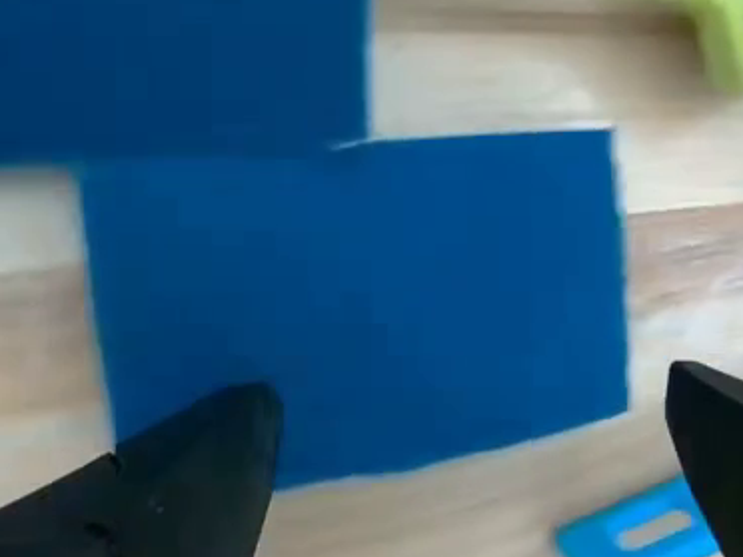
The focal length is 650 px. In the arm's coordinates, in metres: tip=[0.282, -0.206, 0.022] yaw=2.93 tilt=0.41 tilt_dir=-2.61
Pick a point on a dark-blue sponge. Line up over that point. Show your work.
Dark-blue sponge: at (362, 298)
Where the gripper would land: (424, 361)
Gap right in the image ≈ -0.013 m
Gap up in the image ≈ 0.014 m
Image right, in the arm's axes = (cos(yaw), sin(yaw)) = (cos(2.93), sin(2.93)) = (-0.978, 0.210)
Image up, in the arm's axes = (-sin(yaw), cos(yaw)) = (-0.210, -0.978)
Move = gap right × image right + gap up × image up = -0.013 × (-0.978, 0.210) + 0.014 × (-0.210, -0.978) = (0.010, -0.016) m
Target = tip + move = (0.282, -0.206) + (0.010, -0.016) = (0.292, -0.222) m
Length of the move = √(0.010² + (-0.016)²) = 0.019 m
Lined up before moving (within 0.02 m)? 0.019 < 0.02, so yes
